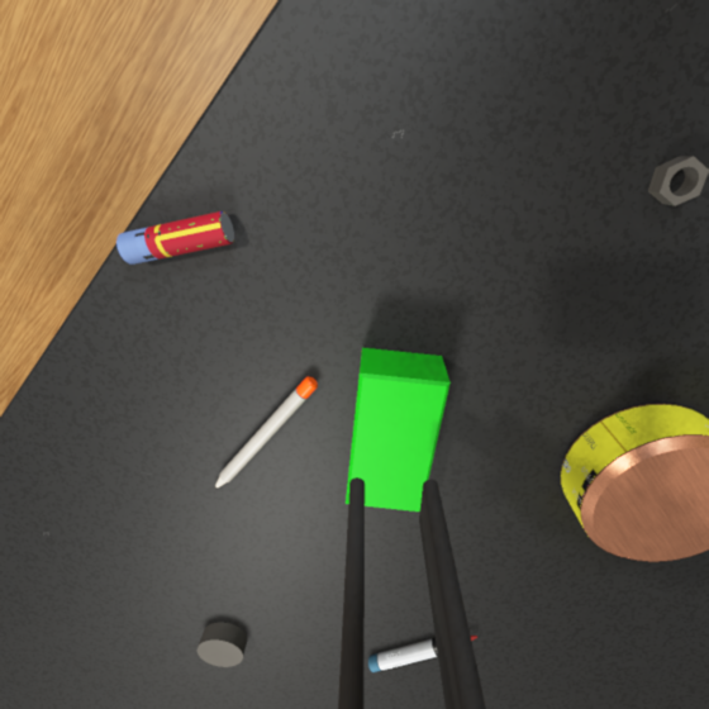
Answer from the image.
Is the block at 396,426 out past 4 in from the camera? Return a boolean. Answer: true
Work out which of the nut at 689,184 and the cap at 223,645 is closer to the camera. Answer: nut
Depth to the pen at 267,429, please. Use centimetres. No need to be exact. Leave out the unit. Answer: 23
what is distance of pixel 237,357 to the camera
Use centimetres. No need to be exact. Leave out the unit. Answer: 22
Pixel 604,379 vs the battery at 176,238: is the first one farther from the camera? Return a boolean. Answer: true
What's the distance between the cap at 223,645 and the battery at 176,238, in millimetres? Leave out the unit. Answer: 307
